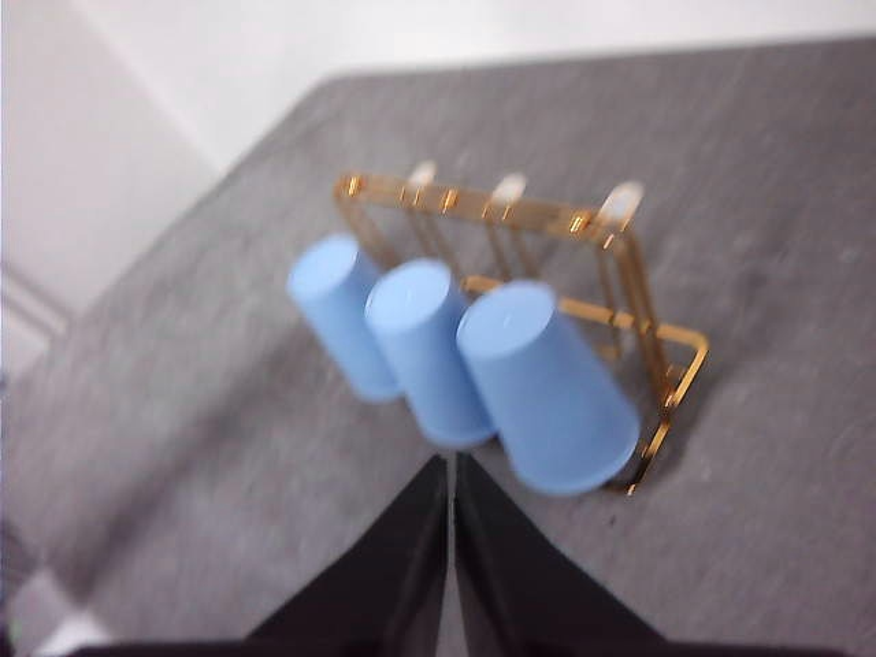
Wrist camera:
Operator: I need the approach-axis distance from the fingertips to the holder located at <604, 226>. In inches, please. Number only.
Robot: 7.9
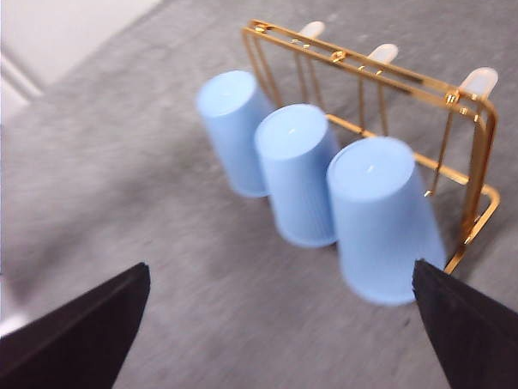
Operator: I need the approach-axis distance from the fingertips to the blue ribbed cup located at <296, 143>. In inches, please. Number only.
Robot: 6.6
